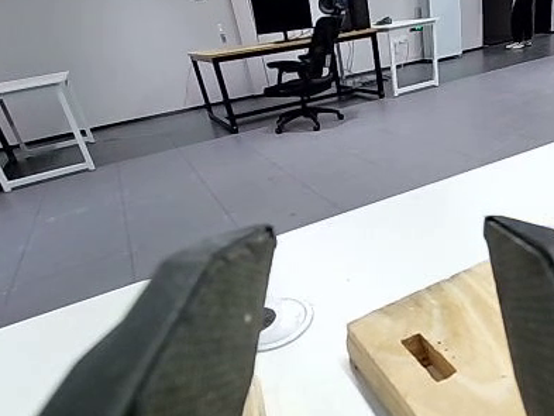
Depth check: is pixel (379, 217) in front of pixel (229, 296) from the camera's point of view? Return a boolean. false
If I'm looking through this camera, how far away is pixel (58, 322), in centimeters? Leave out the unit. 40.8
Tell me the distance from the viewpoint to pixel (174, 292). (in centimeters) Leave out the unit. 6.8
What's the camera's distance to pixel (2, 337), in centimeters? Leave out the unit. 40.3
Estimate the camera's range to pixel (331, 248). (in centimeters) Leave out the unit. 42.5
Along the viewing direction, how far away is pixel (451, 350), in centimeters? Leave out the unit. 23.2
